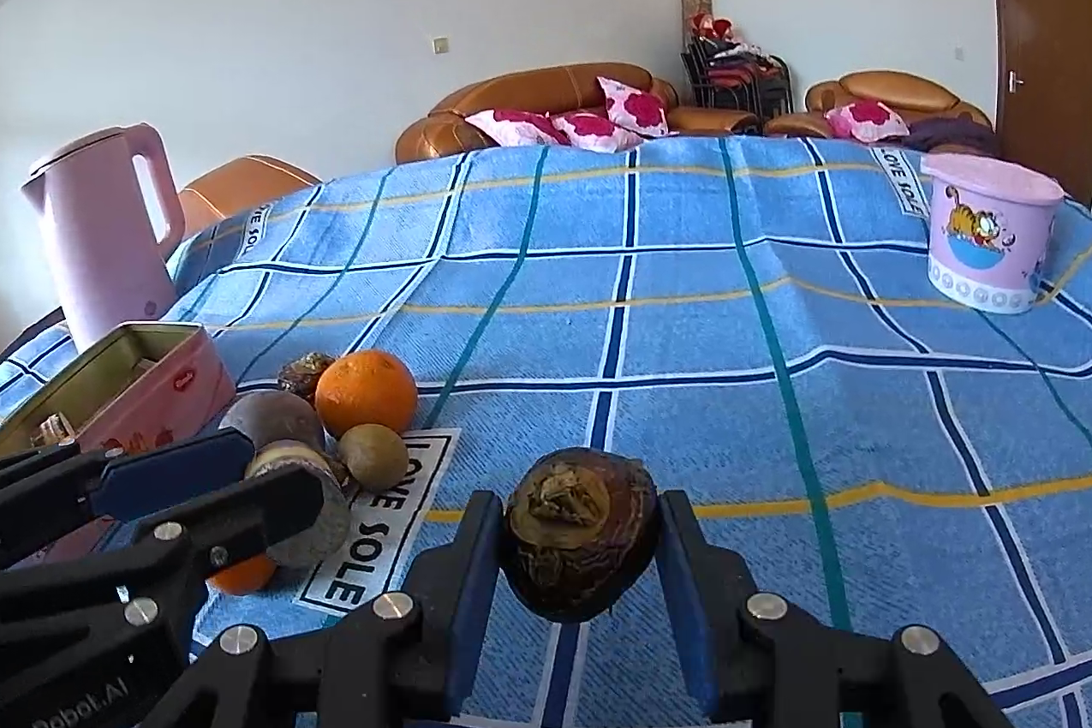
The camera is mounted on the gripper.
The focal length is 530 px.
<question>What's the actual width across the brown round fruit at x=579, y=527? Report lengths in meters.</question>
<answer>about 0.033 m</answer>
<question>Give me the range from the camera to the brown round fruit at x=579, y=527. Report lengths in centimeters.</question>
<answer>about 10.3 cm</answer>
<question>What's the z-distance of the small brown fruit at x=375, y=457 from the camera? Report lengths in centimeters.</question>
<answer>about 18.8 cm</answer>
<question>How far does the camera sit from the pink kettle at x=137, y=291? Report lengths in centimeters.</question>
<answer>about 38.5 cm</answer>
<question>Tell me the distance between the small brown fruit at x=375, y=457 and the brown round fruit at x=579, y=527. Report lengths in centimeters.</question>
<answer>about 11.4 cm</answer>
